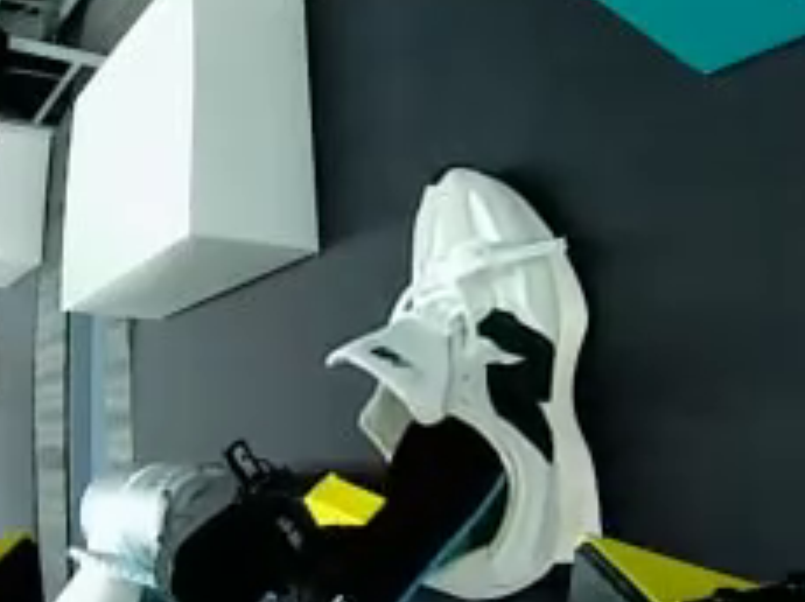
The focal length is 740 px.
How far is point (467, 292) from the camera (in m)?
0.439
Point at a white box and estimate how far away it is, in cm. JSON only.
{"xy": [190, 138], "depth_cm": 64.2}
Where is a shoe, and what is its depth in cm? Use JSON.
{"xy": [477, 348], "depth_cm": 42.8}
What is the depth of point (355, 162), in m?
0.677
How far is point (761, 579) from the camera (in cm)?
33.1
